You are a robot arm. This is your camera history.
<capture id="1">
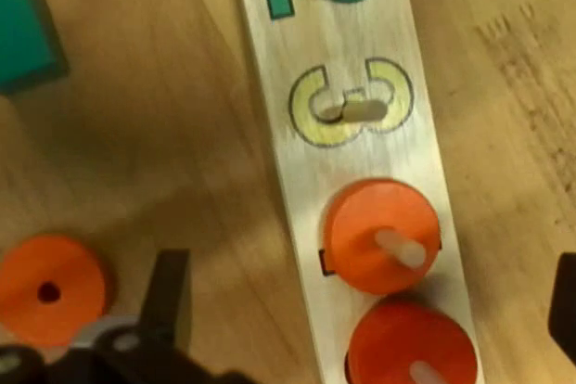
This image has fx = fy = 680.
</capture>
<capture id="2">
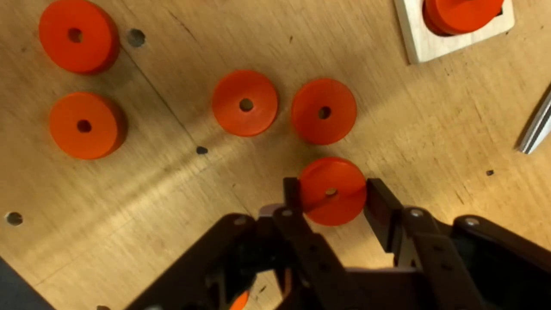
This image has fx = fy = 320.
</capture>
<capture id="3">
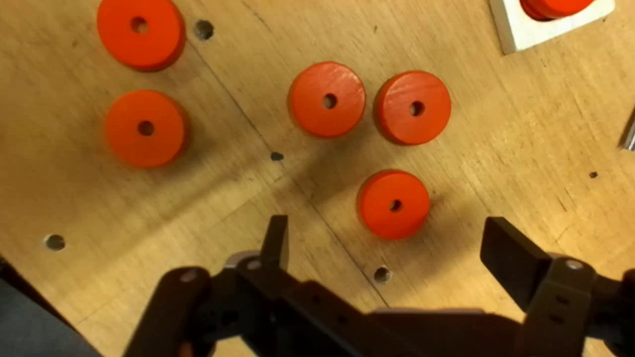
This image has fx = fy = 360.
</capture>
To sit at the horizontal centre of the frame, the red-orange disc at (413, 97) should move left.
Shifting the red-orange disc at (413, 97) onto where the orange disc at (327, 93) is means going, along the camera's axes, 4.2 centimeters left, 0.1 centimeters up and 0.4 centimeters back.
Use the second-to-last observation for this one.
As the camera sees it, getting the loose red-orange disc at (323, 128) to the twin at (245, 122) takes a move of 4.3 centimeters left, 0.3 centimeters up and 0.3 centimeters back.
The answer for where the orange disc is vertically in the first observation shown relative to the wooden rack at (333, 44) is down.
